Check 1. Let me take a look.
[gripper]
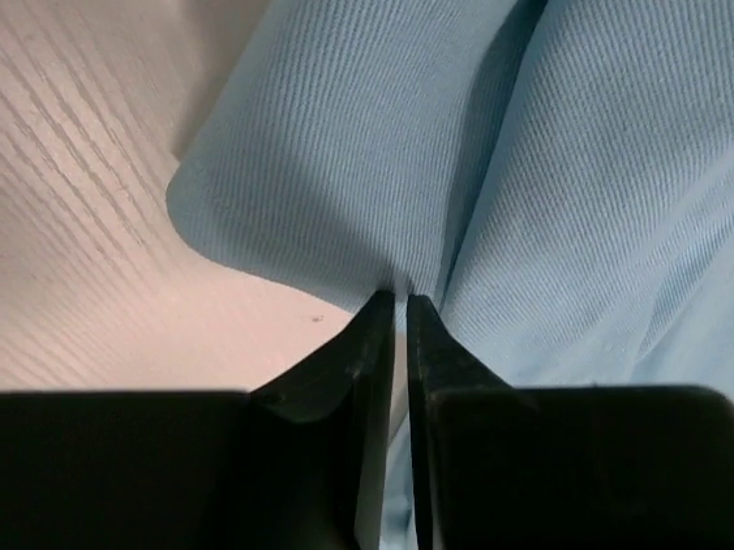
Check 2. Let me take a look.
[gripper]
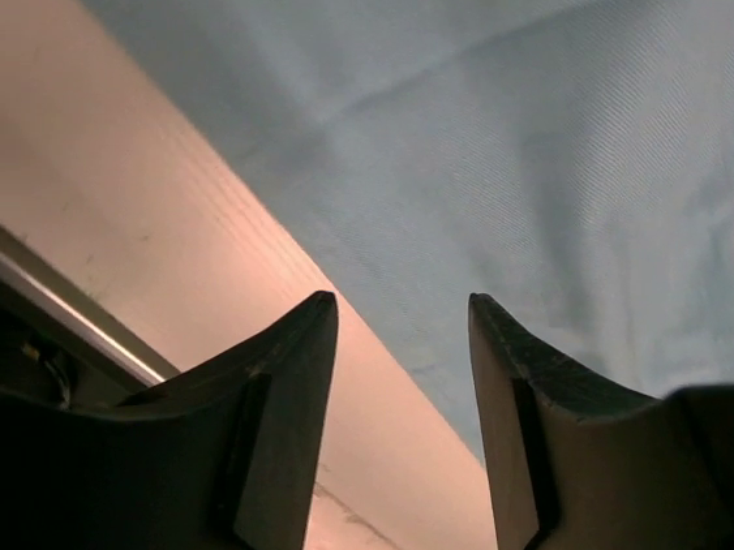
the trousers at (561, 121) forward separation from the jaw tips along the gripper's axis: 3.5 inches
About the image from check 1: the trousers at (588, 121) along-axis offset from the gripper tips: 0.7 inches
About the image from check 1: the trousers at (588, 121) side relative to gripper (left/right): right
